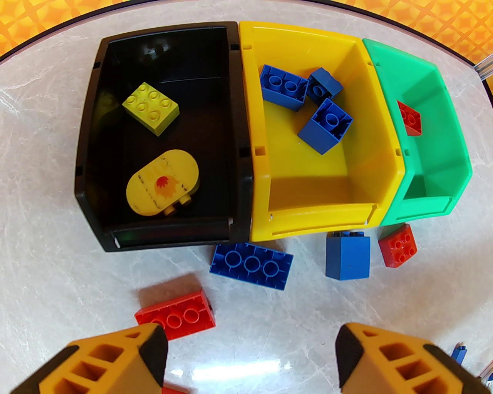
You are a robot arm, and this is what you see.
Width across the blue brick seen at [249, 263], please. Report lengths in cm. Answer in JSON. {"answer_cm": 3.1}
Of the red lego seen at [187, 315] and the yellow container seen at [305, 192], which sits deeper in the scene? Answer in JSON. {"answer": "yellow container"}
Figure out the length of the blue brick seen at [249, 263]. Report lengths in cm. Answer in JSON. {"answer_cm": 6.4}
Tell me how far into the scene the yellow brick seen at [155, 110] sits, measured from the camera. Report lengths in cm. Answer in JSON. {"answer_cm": 21.3}
